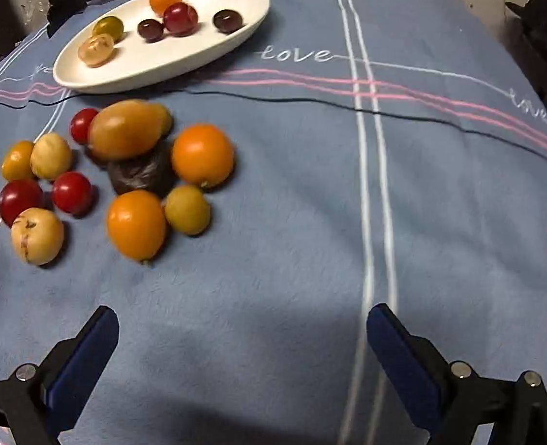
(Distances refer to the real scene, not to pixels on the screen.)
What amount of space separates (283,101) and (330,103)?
0.035m

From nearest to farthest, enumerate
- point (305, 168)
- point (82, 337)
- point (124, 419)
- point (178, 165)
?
1. point (82, 337)
2. point (124, 419)
3. point (178, 165)
4. point (305, 168)

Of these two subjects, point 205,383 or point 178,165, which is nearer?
point 205,383

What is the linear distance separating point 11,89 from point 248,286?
47.7 cm

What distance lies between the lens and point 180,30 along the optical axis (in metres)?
0.266

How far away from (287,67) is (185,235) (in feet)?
0.559

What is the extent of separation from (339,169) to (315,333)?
0.100 meters

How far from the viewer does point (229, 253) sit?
160mm

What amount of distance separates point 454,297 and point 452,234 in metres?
0.039

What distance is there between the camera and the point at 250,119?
0.676 feet

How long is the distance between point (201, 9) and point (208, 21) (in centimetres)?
4.1

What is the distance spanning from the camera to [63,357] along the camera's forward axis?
6.4 centimetres

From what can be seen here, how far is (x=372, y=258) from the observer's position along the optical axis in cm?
15.3

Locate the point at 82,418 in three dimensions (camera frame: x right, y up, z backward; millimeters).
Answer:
(-104, -111, -114)

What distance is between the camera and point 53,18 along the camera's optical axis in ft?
1.228

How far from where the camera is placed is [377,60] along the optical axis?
0.230m

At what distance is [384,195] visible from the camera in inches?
6.77

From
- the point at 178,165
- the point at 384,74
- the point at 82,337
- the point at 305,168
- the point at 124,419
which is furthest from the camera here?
the point at 384,74

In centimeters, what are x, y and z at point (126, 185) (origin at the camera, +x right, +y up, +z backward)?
(-9.1, 2.3, -16.8)

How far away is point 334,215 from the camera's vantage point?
0.167m

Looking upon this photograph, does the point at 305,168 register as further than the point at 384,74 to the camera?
No

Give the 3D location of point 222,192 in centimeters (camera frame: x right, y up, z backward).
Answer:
(-3.1, 1.8, -17.9)

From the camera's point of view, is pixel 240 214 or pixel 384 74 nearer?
pixel 240 214
